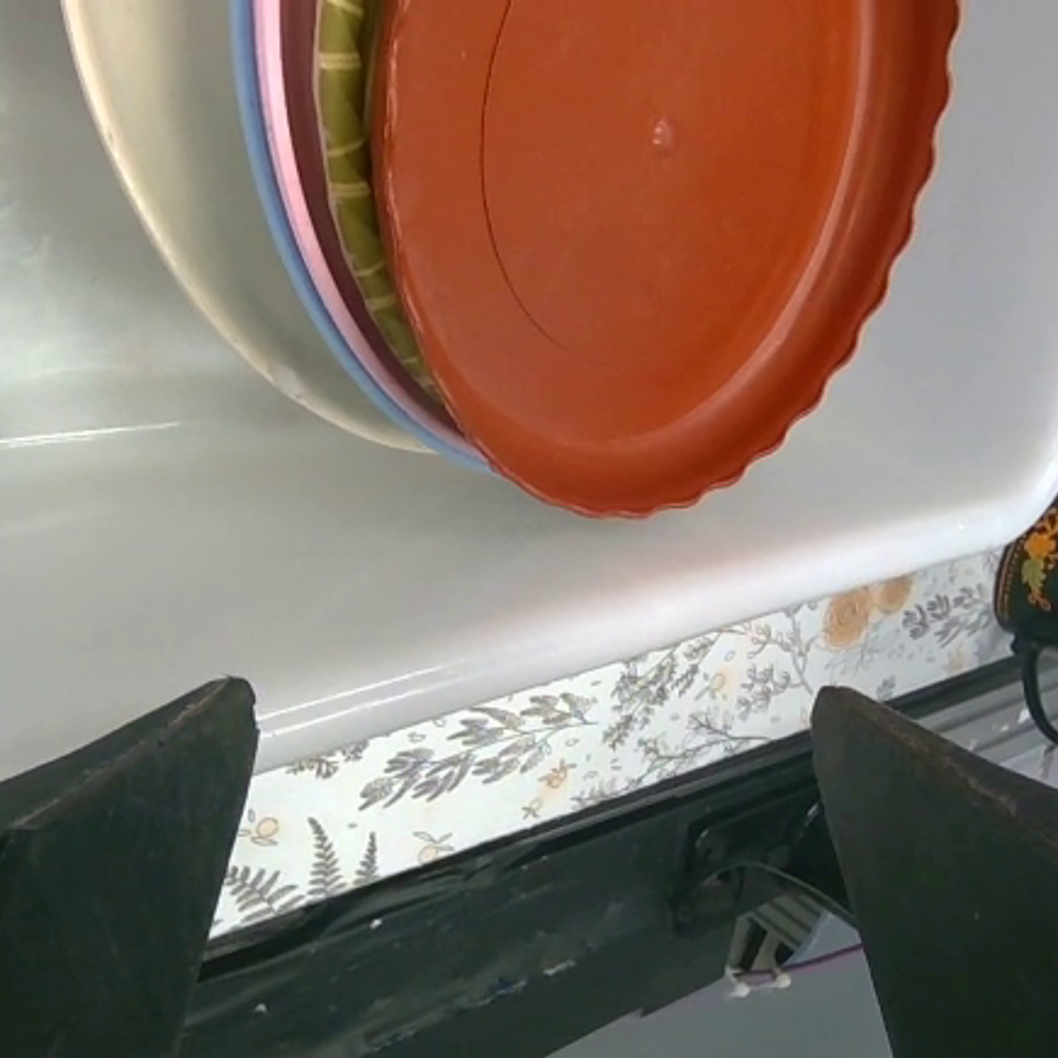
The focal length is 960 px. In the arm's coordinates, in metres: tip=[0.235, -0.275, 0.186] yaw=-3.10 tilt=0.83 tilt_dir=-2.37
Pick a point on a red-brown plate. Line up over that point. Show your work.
Red-brown plate: pixel (648, 200)
Where the gripper would land: (346, 597)
Offset right in the picture ≈ 0.087 m
Offset up in the picture ≈ 0.076 m
Picture right, in the arm's axes = (cos(yaw), sin(yaw)) = (cos(-3.10), sin(-3.10)) = (-0.999, -0.042)
Picture up, in the arm's axes = (-sin(yaw), cos(yaw)) = (0.042, -0.999)
Move = offset right · picture right + offset up · picture up = 0.087 · (-0.999, -0.042) + 0.076 · (0.042, -0.999) = (-0.084, -0.080) m
Target = tip + move = (0.235, -0.275) + (-0.084, -0.080) = (0.151, -0.355) m
Length of the move = √((-0.084)² + (-0.080)²) = 0.116 m
Lined up before the move (within 0.02 m)? 0.116 ≥ 0.02, so no
